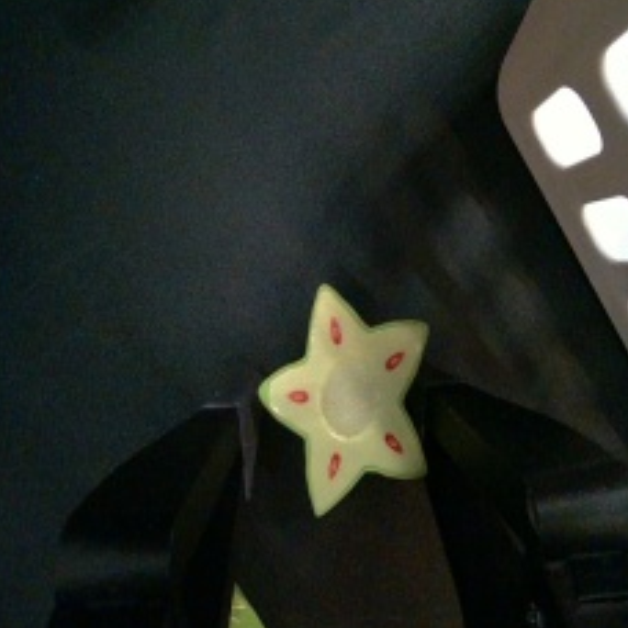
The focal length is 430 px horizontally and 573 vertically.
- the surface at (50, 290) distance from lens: 13.9 cm
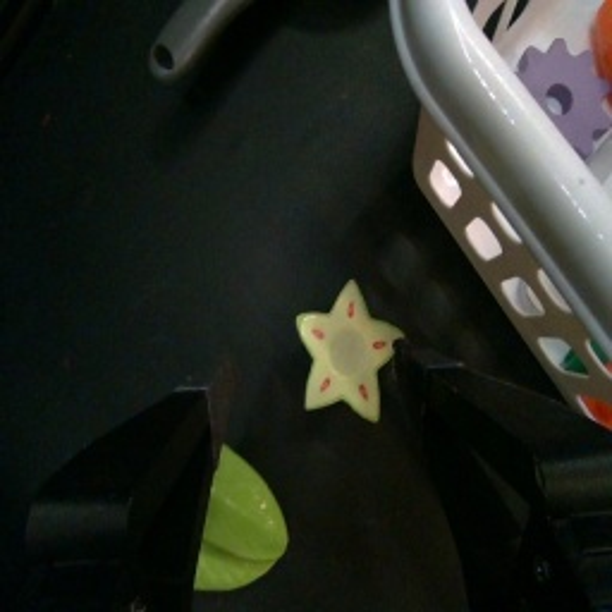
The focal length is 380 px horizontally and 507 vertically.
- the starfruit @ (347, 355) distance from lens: 16.0 cm
